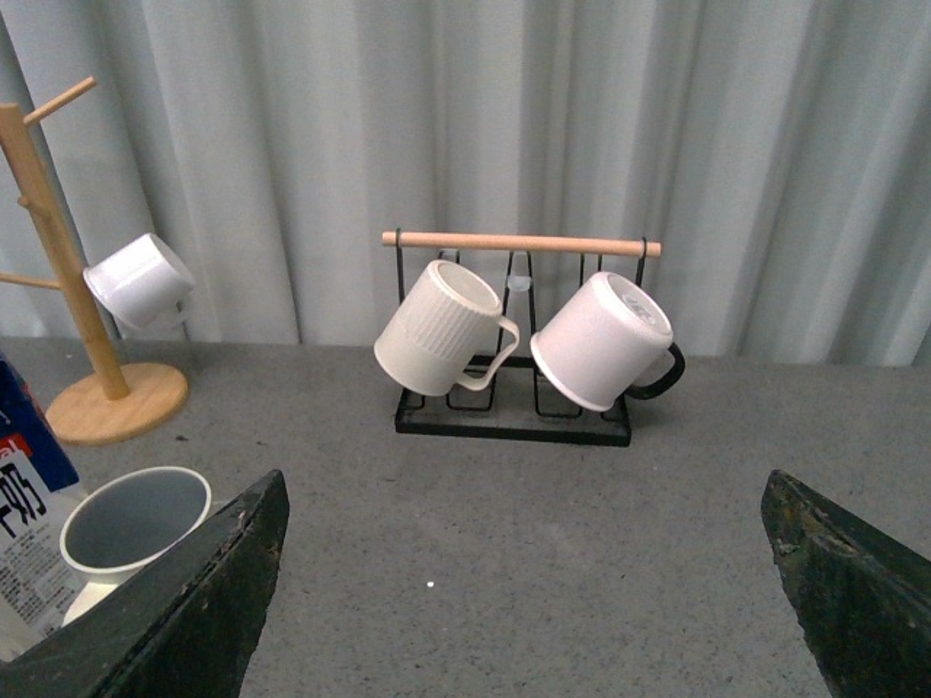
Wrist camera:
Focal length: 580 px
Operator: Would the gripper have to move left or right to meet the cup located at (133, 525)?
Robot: Left, no doubt.
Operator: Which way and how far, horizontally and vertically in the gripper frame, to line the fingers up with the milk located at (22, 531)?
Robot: It's 25.1 centimeters to the left and 17.0 centimeters down.
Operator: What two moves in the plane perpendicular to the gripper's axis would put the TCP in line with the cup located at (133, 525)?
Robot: Aligning the claw with the cup located at (133, 525) in the gripper frame takes 22.1 centimeters to the left and 20.7 centimeters down.
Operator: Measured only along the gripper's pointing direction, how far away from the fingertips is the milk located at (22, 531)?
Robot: Looks like 14.6 centimeters.
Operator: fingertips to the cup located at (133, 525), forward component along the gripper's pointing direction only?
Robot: Around 18.6 centimeters to go.
